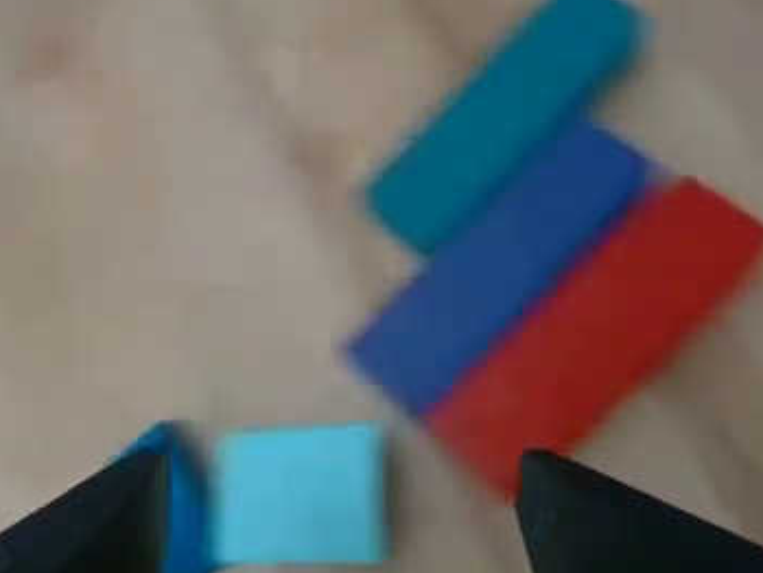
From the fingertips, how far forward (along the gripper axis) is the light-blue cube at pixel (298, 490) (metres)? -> 0.034 m
